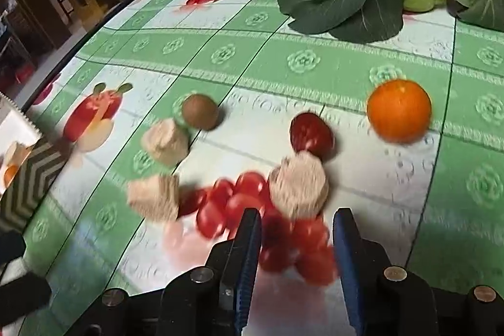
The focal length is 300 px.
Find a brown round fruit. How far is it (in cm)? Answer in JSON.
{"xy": [199, 109], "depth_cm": 17.1}
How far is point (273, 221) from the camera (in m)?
0.139
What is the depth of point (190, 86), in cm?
21.6
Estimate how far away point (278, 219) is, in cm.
14.0
